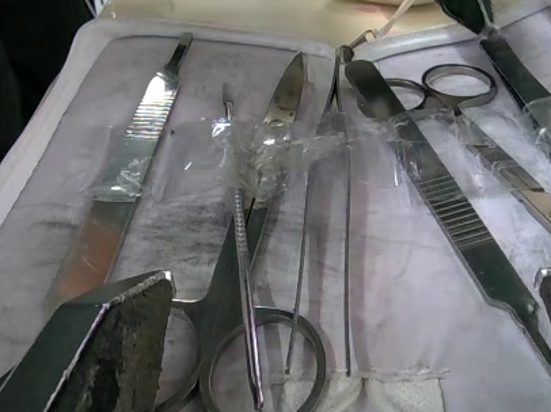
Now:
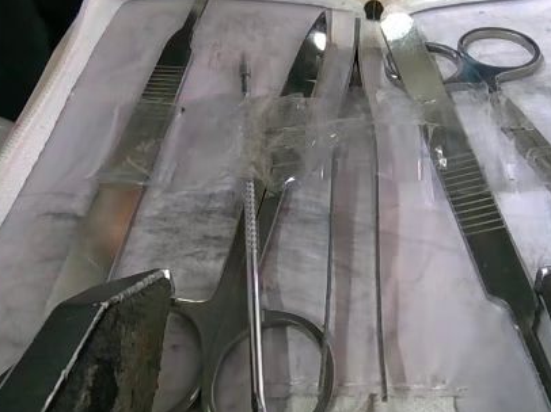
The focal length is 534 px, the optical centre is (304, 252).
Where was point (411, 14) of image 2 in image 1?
[379, 59]
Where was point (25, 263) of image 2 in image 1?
[21, 266]
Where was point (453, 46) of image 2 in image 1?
[418, 81]
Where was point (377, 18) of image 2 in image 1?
[348, 60]
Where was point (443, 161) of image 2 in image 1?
[417, 173]
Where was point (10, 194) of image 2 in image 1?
[5, 205]
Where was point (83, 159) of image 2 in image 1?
[77, 174]
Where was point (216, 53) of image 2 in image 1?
[202, 84]
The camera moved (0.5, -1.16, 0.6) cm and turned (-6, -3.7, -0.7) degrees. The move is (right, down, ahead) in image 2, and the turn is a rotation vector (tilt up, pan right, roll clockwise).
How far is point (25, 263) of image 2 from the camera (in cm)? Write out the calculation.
In image 1: (21, 266)
Lens distortion: small
Corrected for the turn = (21, 266) rotated by (6, 3.7, 0.7) degrees = (63, 207)
Shift in y = 207 − 263 = -56 px
Pixels from centre = 207 − 252 = -45 px
Depth = (focal length × move down − pixels from centre × move ahead) ÷ shift = (534 × (-1.16) − (-45) × 0.6) ÷ (-56) = (-619.44 − (-27)) ÷ (-56) = -592.44 ÷ (-56) = 10.6 cm
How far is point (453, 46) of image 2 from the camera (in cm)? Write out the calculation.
In image 1: (418, 81)
Lens distortion: small
Corrected for the turn = (418, 81) rotated by (6, 3.7, 0.7) degrees = (463, 15)
Shift in y = 15 − 46 = -31 px
Pixels from centre = 15 − 252 = -237 px
Depth = (focal length × move down − pixels from centre × move ahead) ÷ shift = (534 × (-1.16) − (-237) × 0.6) ÷ (-31) = (-619.44 − (-142.2)) ÷ (-31) = -477.24 ÷ (-31) = 15.4 cm
